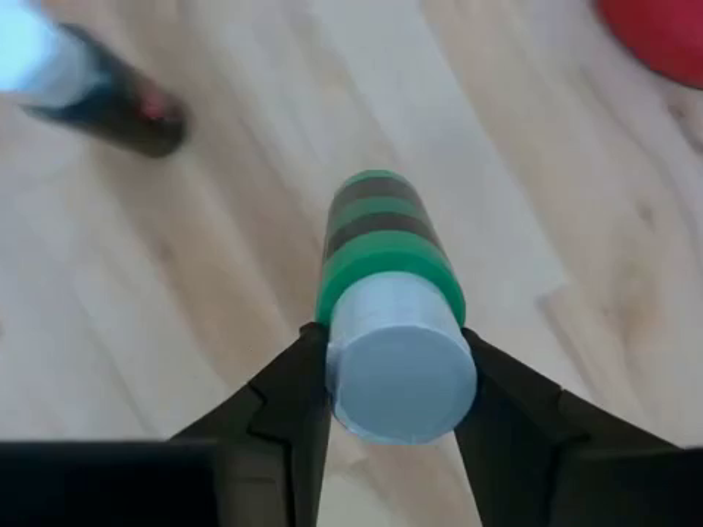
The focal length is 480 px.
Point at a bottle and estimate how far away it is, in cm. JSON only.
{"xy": [34, 59], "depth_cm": 13.5}
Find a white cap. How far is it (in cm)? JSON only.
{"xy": [399, 357], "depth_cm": 8.2}
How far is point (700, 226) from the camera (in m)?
0.23
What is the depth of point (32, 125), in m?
0.24
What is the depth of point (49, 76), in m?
0.14
